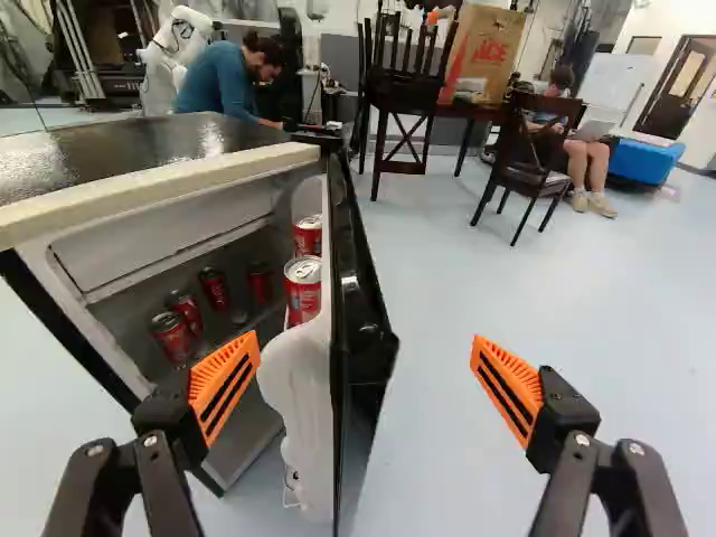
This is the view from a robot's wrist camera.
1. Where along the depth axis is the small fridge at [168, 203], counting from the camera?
The depth is 322 millimeters.
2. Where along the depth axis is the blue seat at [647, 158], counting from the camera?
The depth is 2850 millimeters.
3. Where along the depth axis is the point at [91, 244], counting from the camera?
The depth is 328 millimeters.
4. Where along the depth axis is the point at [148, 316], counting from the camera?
The depth is 544 millimeters.
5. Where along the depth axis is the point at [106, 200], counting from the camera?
The depth is 269 millimeters.
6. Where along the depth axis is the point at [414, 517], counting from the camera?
The depth is 684 millimeters.
